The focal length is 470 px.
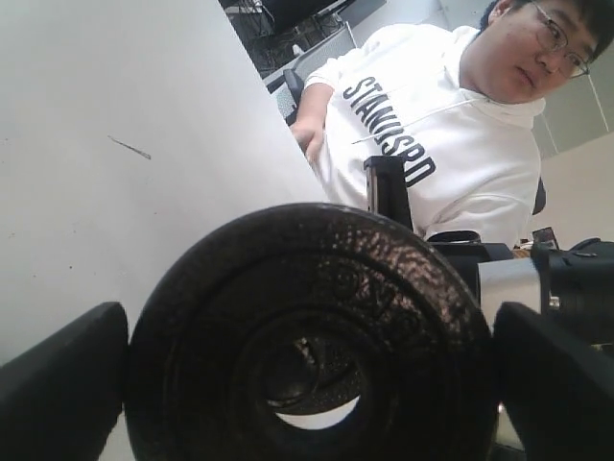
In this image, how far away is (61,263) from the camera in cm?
23.3

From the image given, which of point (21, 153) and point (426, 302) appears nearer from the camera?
point (426, 302)

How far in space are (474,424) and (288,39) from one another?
3931 millimetres

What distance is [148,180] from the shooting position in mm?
322

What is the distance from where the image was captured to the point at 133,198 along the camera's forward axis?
30.0 centimetres

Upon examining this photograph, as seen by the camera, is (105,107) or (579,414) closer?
(579,414)

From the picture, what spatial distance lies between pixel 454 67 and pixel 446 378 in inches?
30.54

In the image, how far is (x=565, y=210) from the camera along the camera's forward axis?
3.621m

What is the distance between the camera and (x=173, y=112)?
0.395 m

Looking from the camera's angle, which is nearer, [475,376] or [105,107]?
[475,376]

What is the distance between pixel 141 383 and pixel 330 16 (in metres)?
4.344

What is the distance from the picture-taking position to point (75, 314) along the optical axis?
0.744 feet

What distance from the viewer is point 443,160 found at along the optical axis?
770 mm

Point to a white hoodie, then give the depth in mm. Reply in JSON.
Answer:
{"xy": [422, 144], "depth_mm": 781}

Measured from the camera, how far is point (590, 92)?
362.9 cm

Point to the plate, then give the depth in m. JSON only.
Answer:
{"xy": [317, 279], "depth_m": 0.103}

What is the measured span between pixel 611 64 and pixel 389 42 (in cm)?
353.4

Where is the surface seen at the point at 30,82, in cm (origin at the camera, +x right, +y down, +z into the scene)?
(-15.5, -7.1, 26.8)

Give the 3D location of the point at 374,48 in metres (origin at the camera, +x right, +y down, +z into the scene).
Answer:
(0.131, -0.304, 0.899)
